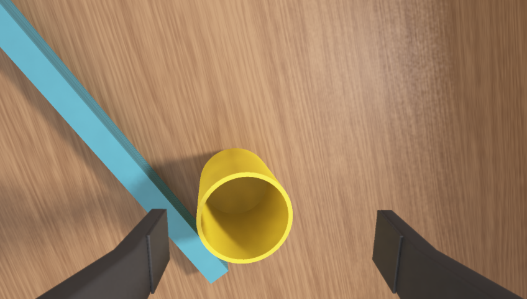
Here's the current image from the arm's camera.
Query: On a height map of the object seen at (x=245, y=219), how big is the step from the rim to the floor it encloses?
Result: Roughly 5.9 cm
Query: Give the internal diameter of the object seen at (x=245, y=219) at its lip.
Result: Roughly 4.4 cm
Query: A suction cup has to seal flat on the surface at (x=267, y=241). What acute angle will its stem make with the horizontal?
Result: Roughly 0 deg
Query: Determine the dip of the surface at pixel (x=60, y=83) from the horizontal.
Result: Roughly 0 deg
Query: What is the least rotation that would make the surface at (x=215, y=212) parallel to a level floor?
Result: Roughly 89 deg
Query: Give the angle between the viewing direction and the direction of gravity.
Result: Roughly 15 deg
